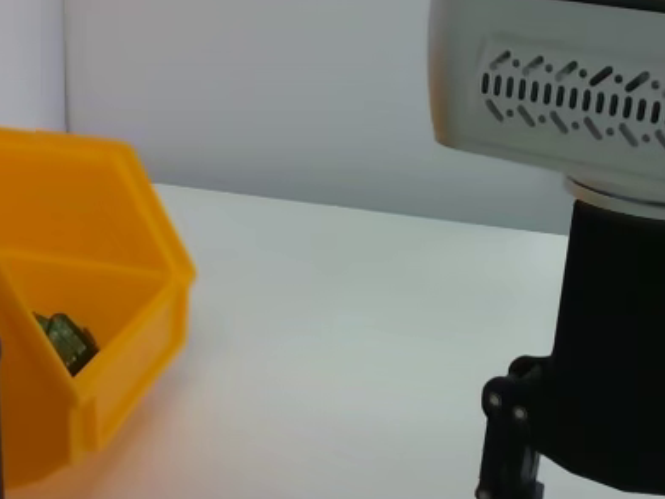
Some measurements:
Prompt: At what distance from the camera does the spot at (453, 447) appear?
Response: 48.5 cm or so.

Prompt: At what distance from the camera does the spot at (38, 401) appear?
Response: 38.5 cm or so.

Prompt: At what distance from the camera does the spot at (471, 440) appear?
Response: 49.3 cm or so.

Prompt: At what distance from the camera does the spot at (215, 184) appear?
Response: 87.4 cm or so.

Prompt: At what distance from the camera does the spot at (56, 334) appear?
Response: 47.9 cm or so.

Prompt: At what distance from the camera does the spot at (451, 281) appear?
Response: 68.5 cm or so.

